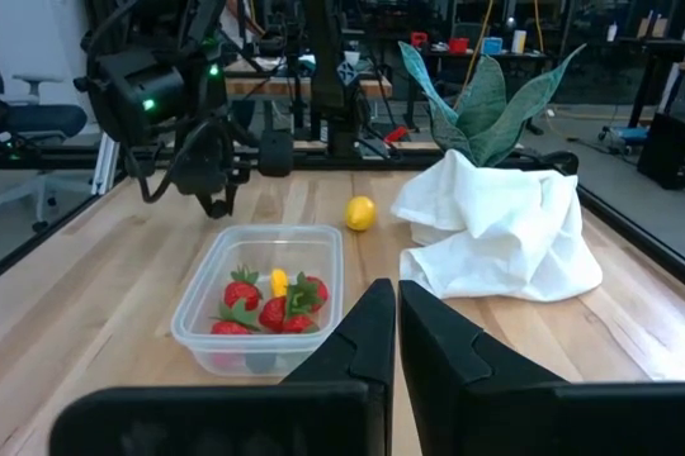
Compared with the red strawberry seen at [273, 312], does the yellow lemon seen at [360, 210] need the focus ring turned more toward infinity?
yes
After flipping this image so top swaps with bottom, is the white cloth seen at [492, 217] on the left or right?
right
